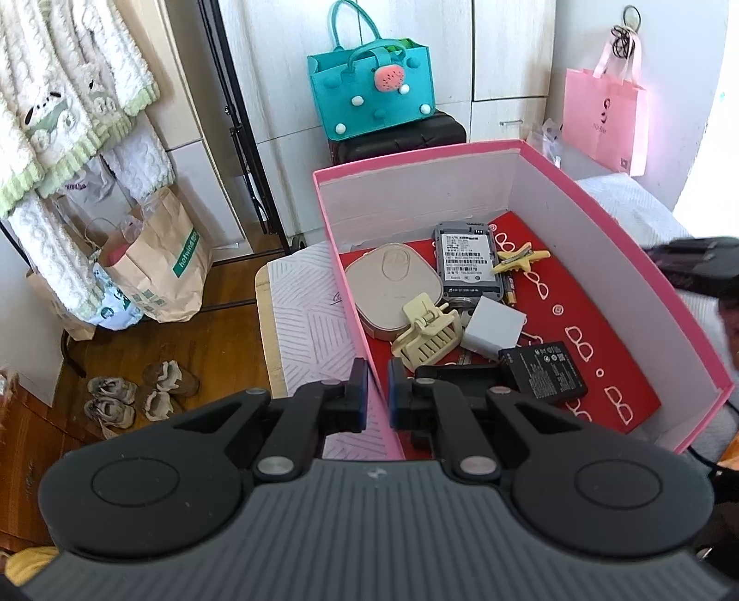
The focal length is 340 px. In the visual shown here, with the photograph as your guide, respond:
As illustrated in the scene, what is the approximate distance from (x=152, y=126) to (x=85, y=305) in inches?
23.10

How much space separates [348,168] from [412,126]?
0.669 metres

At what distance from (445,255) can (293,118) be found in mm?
802

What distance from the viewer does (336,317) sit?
302mm

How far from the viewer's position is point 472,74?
36.73 inches

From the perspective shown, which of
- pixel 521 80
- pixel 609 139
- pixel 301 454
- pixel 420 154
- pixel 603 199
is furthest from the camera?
pixel 521 80

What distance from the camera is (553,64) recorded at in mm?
950

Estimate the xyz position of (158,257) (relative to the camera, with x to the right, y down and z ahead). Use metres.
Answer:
(-0.609, -0.080, 0.832)

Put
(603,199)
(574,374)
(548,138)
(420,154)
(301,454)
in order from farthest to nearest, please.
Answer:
(548,138) → (603,199) → (420,154) → (574,374) → (301,454)

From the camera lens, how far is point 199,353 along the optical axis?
3.580 feet

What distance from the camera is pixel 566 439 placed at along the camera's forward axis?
0.201ft

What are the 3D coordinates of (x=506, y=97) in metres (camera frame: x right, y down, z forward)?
(0.471, -0.671, 1.026)

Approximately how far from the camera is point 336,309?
30.8 centimetres

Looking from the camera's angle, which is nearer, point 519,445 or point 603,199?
point 519,445

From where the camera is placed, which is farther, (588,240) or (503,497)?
(588,240)

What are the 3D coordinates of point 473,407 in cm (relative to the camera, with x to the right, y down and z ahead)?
(2.7, 3.3, 8.6)

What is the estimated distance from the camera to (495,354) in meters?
0.241

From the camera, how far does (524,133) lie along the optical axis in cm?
116.8

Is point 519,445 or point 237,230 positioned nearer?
point 519,445

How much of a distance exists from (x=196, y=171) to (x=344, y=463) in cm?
120.6

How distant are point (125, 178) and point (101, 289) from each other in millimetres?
390

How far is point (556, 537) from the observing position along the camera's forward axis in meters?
0.038

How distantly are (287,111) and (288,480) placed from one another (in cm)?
100.9
